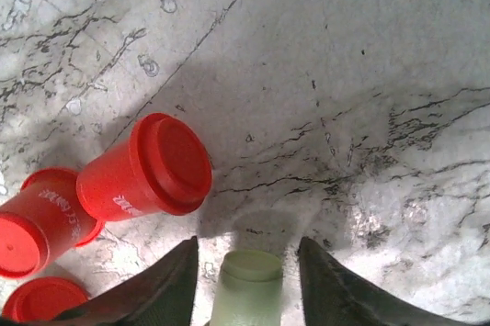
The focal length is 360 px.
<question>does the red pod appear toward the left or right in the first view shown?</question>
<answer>left</answer>
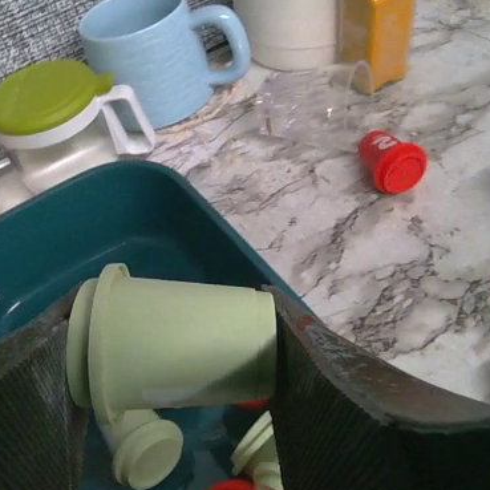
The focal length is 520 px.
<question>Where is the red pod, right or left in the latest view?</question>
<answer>right</answer>
